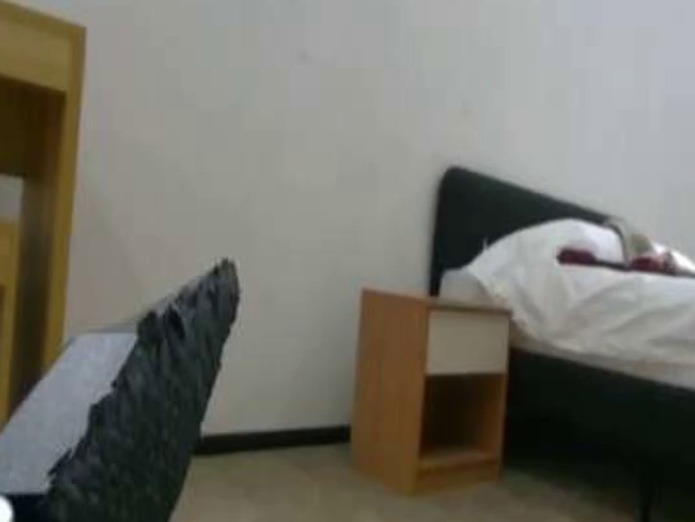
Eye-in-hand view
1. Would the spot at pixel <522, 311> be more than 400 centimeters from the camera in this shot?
no
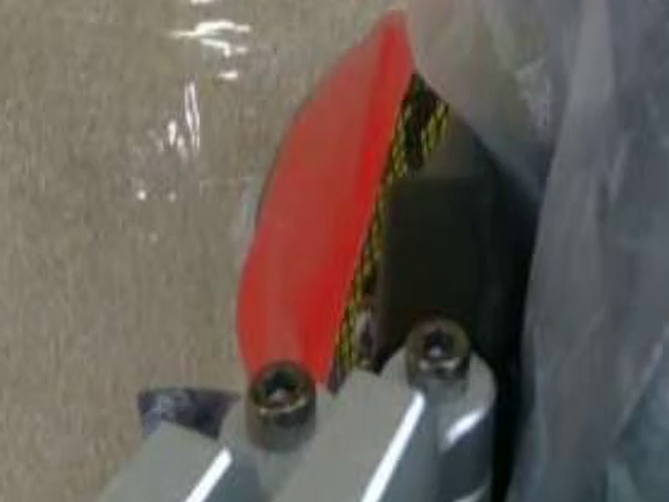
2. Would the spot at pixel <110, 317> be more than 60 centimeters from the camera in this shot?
no
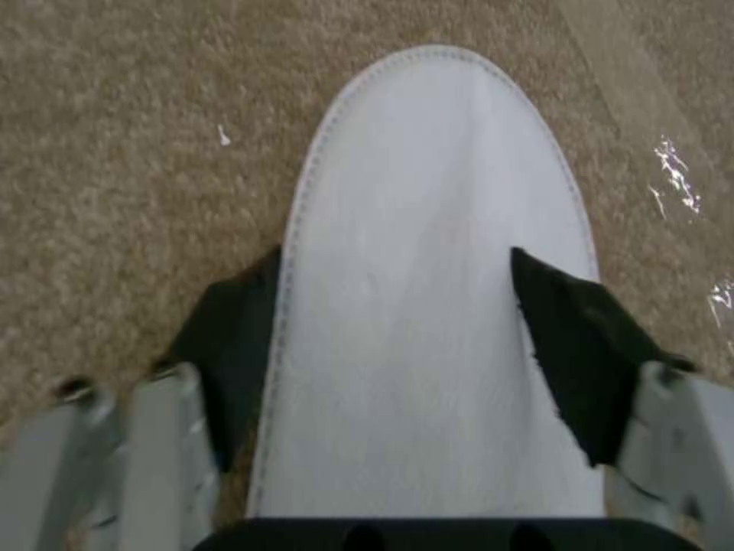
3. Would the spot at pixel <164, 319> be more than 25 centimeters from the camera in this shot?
no
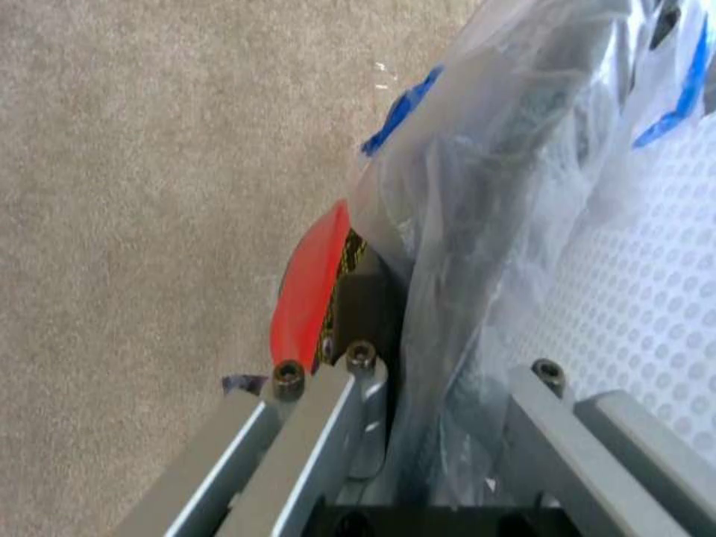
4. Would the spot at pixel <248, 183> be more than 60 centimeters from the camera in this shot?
no
